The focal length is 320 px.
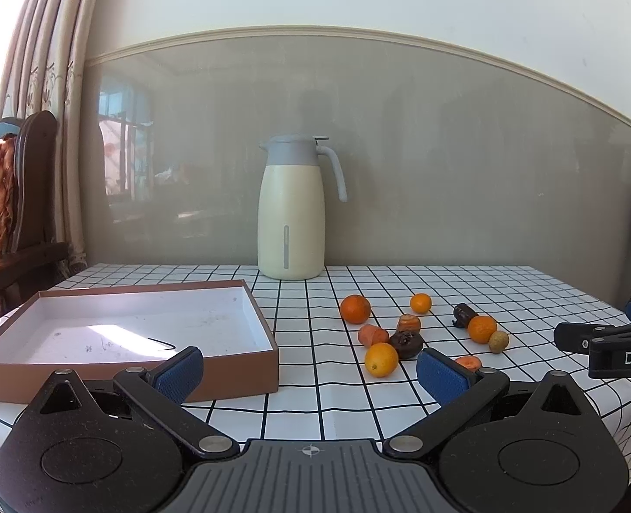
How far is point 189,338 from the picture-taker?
0.363 metres

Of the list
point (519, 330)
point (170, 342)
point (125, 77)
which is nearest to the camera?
point (170, 342)

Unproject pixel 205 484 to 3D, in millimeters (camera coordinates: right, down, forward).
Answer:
(-20, 40, 45)

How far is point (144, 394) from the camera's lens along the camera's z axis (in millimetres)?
74

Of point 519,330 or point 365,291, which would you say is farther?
point 365,291

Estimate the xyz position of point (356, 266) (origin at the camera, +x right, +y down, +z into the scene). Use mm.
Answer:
(94, 23, 742)

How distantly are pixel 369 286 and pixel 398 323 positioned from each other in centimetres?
19.4

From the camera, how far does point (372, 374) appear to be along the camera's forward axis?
0.304 metres

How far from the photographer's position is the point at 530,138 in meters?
0.696

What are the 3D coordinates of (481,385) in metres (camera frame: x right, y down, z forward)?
(0.049, 0.037, 0.081)

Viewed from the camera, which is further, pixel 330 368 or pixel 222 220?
pixel 222 220

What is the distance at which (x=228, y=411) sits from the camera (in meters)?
0.247

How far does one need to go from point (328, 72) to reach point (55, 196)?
71.9cm

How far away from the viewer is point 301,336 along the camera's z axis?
393 mm

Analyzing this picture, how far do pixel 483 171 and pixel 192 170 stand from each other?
2.263 ft

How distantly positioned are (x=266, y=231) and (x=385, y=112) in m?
0.381

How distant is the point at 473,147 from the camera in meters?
0.698

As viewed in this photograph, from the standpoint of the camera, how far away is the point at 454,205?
72.6cm

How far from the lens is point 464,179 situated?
714 millimetres

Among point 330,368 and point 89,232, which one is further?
point 89,232

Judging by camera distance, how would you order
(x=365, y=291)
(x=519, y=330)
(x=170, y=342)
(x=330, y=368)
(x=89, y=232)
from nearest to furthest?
(x=330, y=368)
(x=170, y=342)
(x=519, y=330)
(x=365, y=291)
(x=89, y=232)

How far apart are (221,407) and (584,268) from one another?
1092mm

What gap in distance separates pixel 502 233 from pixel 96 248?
1.047 m
